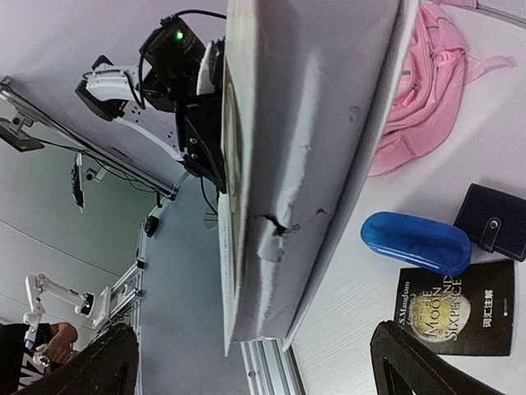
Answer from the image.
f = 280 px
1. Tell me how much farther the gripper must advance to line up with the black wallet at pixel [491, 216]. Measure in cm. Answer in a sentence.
The axial distance from the jaws to the black wallet at pixel [491, 216] is 16.5 centimeters.
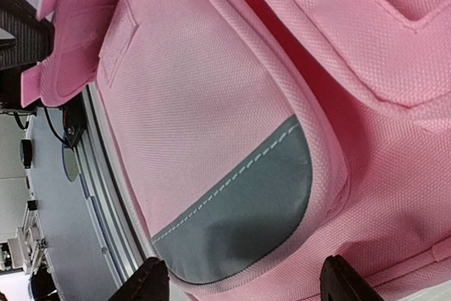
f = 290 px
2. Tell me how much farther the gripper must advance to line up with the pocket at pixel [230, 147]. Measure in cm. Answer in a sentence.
The axial distance from the jaws to the pocket at pixel [230, 147] is 1.7 centimeters.
